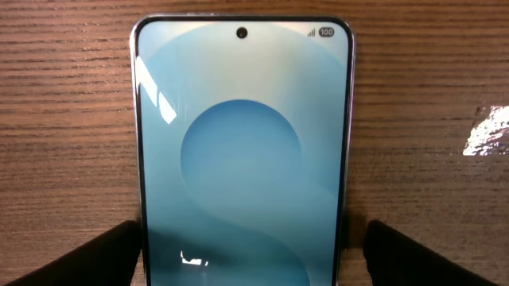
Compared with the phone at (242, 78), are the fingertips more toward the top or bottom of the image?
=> bottom
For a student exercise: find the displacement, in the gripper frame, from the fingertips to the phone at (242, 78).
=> left 0.1 inches, then up 2.1 inches, then forward 0.6 inches
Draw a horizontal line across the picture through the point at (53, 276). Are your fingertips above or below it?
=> above
